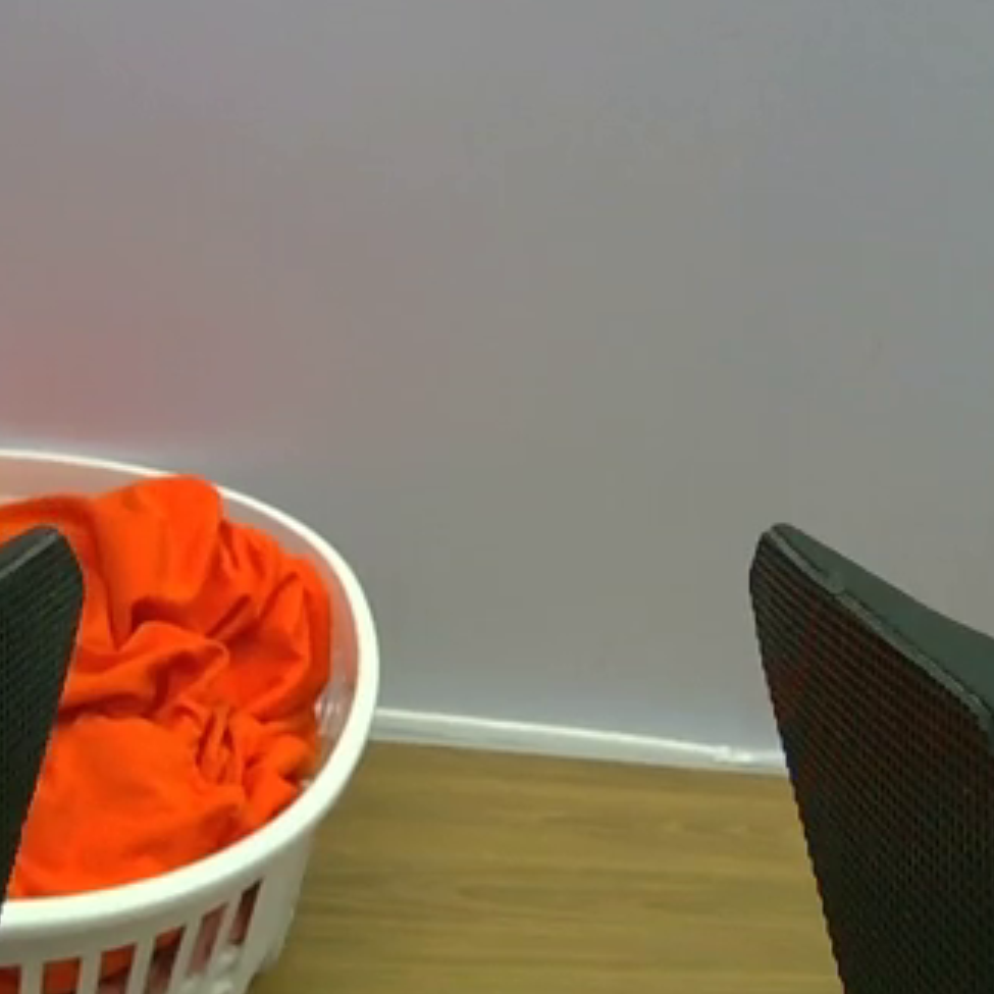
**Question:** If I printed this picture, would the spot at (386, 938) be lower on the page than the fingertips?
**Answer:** Yes

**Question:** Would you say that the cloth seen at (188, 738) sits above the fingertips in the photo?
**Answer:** No

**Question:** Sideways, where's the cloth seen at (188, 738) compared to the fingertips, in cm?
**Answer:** Left by 11.4 centimeters

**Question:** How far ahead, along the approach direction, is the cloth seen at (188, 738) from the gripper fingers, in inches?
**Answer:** 5.7 inches

